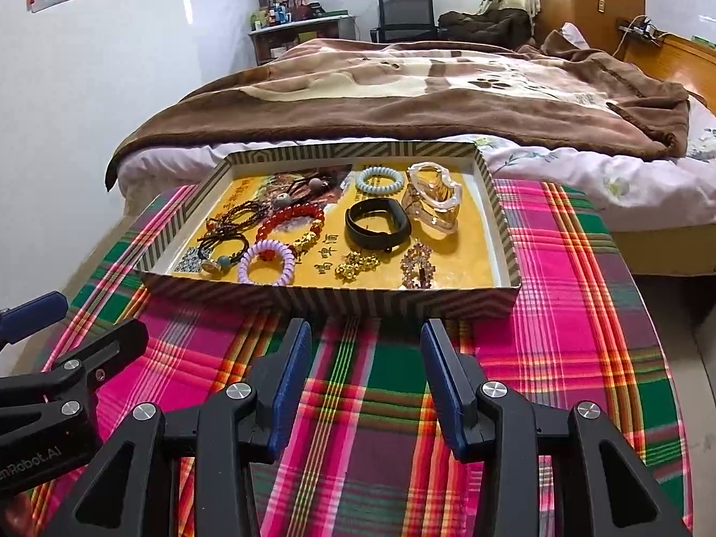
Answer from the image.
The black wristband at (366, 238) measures 5 cm across.
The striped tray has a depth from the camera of 21 cm.
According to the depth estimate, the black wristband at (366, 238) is 27 cm from the camera.
